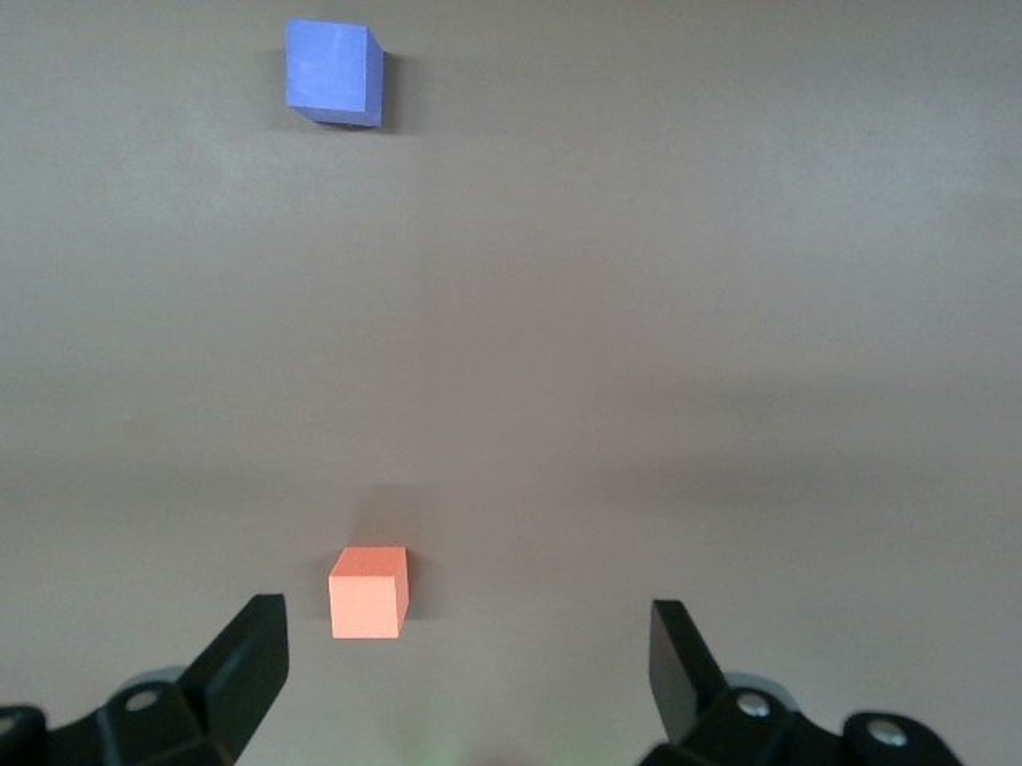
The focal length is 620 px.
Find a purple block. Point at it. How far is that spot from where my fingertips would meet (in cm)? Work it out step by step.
Where the fingertips would meet: pixel (474, 610), depth: about 16.4 cm
Purple block: pixel (332, 72), depth: about 46.0 cm
Ahead = object depth - fingertip depth = 46.0 - 16.4 = 29.6 cm
Right of the fingertips: about -12.6 cm
Down from the fingertips: about -29.5 cm
Straight-line distance = sqrt(ahead^2 + right^2 + down^2) = sqrt(29.6^2 + (-12.6)^2 + (-29.5)^2) = 43.6 cm
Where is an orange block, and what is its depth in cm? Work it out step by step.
Location: (369, 592)
Opposite edges: (368, 546), (368, 639)
Apparent size = 639 - 546 = 93 px
Actual size: about 8.5 cm
Depth = focal length * actual size / apparent size = 620 * 8.5 / 93 = 56.7 cm
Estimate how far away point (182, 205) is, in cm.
53.5
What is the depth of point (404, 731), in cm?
66.1
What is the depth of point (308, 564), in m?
0.61
